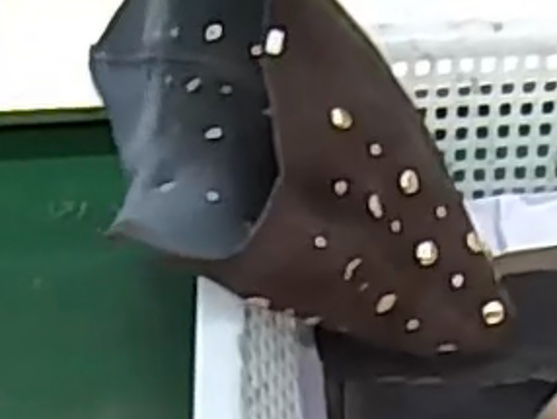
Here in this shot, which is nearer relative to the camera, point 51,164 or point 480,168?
point 480,168

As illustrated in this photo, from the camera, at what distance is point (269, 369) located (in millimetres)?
516

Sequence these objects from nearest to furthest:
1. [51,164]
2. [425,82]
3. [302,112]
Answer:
[302,112], [425,82], [51,164]

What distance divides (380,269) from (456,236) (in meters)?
0.052

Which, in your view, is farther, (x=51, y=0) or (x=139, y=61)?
(x=51, y=0)

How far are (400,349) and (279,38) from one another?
0.155m

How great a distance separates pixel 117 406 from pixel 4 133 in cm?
20.6

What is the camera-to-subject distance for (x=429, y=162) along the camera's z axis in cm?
54.3

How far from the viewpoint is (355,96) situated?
525 mm

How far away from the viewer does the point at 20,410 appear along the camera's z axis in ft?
1.922

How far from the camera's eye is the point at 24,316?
0.616 meters

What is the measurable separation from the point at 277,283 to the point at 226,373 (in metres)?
0.042

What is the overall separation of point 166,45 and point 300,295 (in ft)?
0.555

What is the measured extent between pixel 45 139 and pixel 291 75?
0.801ft

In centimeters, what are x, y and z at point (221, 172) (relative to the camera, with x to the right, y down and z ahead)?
(-2.5, -1.6, 50.4)

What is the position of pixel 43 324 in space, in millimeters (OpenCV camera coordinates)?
(-123, 60, 612)

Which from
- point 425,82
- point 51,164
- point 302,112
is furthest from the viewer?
point 51,164

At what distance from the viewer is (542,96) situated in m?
0.593

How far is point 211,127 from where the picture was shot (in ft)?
1.746

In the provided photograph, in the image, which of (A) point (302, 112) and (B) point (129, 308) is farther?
(B) point (129, 308)

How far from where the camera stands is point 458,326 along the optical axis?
0.540 m

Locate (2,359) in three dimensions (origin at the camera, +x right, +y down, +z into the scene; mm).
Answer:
(-142, 78, 603)

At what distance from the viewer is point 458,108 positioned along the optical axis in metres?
0.596
